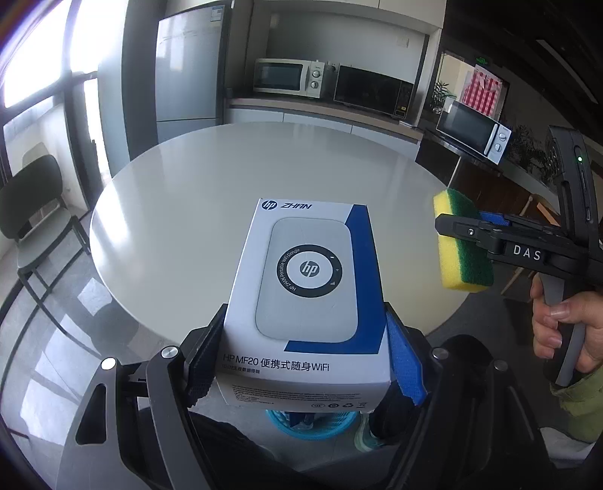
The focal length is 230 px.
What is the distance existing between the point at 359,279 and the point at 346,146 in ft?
1.88

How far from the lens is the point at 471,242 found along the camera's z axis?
6.22 inches

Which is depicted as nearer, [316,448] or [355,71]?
[316,448]

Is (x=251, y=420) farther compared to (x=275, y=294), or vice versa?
(x=251, y=420)

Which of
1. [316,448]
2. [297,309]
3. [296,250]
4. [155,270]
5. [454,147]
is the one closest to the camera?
[297,309]

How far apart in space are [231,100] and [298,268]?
143.2 cm

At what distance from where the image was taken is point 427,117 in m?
1.36

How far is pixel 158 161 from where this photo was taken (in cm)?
40.9

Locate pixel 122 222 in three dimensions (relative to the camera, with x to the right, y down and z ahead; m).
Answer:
(-0.258, -0.038, 0.253)

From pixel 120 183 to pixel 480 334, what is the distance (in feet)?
5.39

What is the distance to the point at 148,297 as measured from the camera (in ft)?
0.59

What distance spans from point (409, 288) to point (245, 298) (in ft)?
0.63

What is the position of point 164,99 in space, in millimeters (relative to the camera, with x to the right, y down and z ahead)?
(-899, -958, 1046)

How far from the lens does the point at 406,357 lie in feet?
0.25

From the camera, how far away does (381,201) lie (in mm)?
373

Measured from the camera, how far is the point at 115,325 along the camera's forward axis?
787 millimetres

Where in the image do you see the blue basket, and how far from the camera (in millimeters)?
[312, 424], 624 millimeters

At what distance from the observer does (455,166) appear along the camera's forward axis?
1.20 meters
